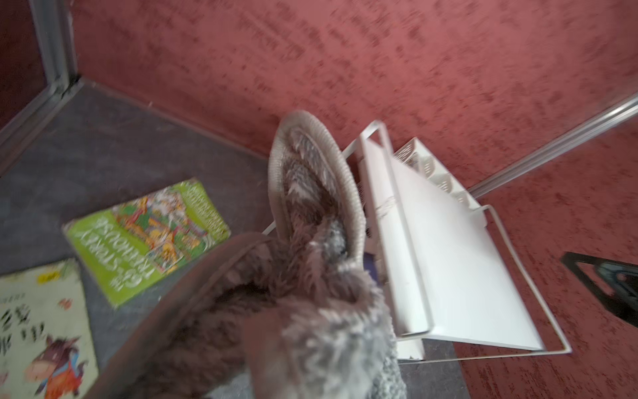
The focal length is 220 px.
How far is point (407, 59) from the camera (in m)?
0.49
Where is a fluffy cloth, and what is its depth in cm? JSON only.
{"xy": [337, 346], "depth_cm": 5.4}
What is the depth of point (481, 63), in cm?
50.5
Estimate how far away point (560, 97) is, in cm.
58.8
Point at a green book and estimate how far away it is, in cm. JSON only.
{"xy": [134, 241], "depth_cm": 35.1}
